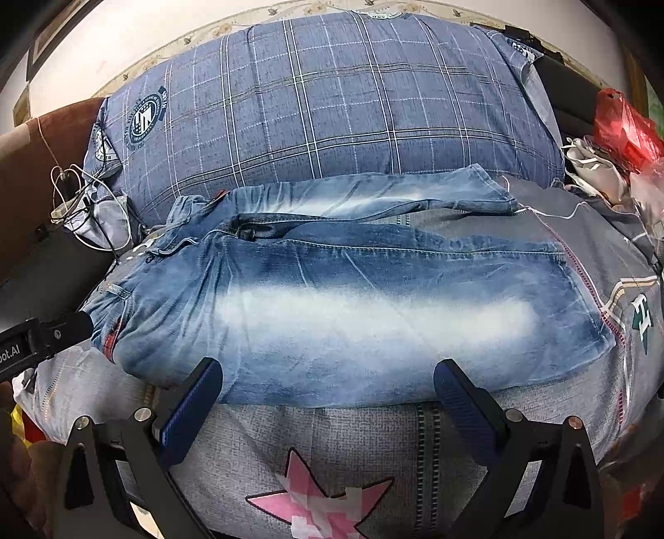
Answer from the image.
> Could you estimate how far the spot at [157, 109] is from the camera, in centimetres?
roughly 39.9 centimetres
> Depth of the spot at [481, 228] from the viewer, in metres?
roughly 0.274 metres
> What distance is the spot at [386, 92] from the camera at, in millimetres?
roughly 387 millimetres
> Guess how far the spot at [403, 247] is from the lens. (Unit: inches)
roughly 9.7 inches
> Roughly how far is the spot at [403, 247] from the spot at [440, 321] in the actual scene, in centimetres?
roughly 9.0 centimetres
